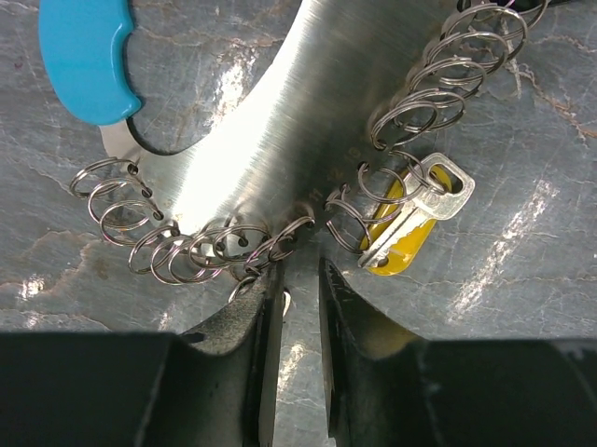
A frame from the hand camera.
**Tell me by how much the point seen at 410,228 is farther from the camera than the spot at 462,60. (in m)**
0.027

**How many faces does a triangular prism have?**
A triangular prism has five faces.

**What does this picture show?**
It shows a curved metal plate with a blue handle and many rings along its edge, with a key and a yellow tag hanging from one side, above a grey stone-like surface and near two dark gripper jaws.

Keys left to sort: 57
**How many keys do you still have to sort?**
You still have 57 keys left to sort.

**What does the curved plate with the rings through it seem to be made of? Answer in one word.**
Metal

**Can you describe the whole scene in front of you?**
A shiny curved plate with a blue handle lies over a grey, veined surface, and wire rings are threaded through holes along its edges. A silver-coloured key and a yellow tag are by the rings on the right. Your two dark gripper jaws reach in from the bottom of the view.

